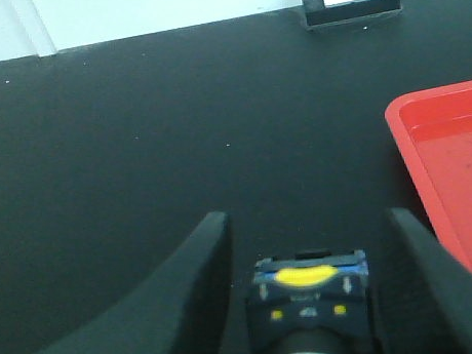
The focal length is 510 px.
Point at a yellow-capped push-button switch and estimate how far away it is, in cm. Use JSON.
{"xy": [304, 276], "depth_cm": 10.5}
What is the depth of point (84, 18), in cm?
83.0
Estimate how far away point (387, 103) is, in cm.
58.4
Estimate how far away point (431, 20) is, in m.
0.736
